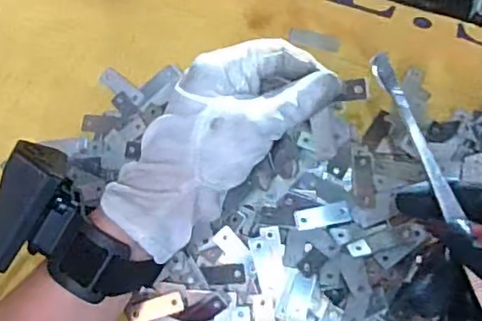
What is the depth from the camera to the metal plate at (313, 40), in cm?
40.3
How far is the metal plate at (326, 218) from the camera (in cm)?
35.1
